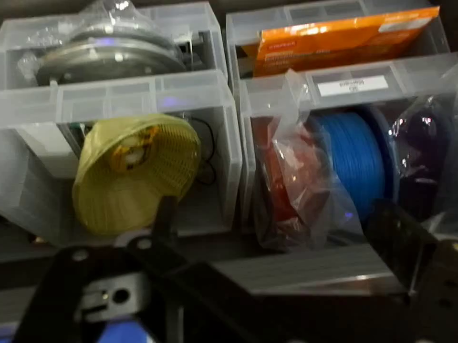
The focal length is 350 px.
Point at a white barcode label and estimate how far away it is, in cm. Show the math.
Location: (365, 84)
Edges: (318, 90), (386, 81)
Span in the image = √((386 − 318)² + (90 − 81)²) = 69 px
Physical span ≈ 8.0 cm
Depth = focal length × physical span ÷ span in the image = 350 × 8.0 ÷ 69 = 40.6 cm
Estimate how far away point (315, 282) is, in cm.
25.7
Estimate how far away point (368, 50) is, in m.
0.480
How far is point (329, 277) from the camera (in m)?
0.258
